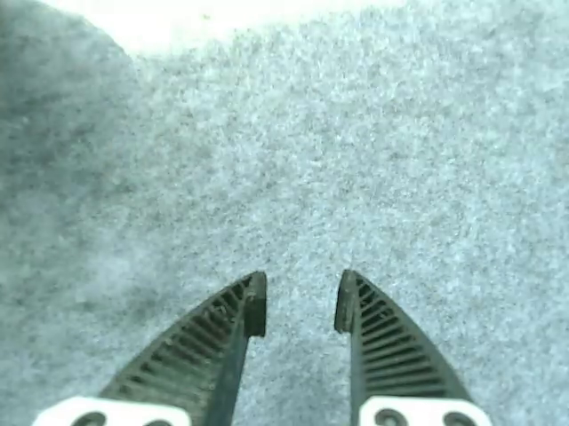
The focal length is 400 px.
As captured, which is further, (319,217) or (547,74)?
(547,74)

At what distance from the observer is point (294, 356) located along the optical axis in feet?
0.463

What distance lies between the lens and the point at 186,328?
0.105 meters

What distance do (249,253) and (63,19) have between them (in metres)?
0.111

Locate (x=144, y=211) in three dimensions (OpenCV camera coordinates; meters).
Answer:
(-0.053, -0.001, 0.142)

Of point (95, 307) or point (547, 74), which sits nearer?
point (95, 307)

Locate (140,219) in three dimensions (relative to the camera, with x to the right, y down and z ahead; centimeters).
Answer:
(-5.4, 0.2, 14.2)

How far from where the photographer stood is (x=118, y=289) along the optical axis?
0.450ft

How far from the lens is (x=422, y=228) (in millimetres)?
155

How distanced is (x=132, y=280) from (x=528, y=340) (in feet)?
0.486

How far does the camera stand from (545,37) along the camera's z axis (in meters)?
0.176

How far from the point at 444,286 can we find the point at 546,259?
0.148 ft

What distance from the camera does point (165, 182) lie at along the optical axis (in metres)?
0.144

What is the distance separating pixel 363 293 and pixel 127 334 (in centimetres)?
8.1

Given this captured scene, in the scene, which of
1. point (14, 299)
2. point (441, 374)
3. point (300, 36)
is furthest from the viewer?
point (300, 36)

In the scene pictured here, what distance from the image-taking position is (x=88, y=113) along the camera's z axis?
0.144 metres

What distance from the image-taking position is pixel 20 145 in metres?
0.139

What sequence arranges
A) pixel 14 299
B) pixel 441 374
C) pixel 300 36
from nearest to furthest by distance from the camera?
1. pixel 441 374
2. pixel 14 299
3. pixel 300 36

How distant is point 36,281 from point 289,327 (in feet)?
0.284

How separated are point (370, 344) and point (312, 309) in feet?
0.177

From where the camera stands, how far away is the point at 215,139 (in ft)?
0.489

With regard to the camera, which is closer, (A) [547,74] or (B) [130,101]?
(B) [130,101]

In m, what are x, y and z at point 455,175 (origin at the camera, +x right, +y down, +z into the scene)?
(0.064, -0.015, 0.160)
